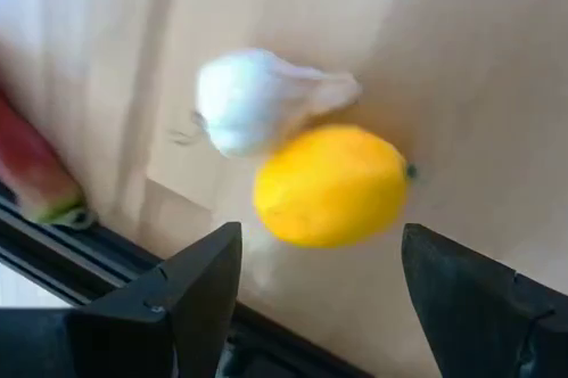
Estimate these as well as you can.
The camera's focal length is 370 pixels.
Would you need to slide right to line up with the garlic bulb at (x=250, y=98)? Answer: Nope.
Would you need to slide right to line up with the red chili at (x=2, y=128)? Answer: Nope.
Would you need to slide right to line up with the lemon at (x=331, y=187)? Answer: Yep.
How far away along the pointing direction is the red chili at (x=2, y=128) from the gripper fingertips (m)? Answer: 0.125 m.
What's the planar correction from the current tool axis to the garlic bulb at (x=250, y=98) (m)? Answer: Left 0.021 m, then up 0.035 m.
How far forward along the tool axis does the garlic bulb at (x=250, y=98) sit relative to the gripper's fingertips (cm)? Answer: 4.7 cm.
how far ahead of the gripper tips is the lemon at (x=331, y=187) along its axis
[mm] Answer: 33 mm.
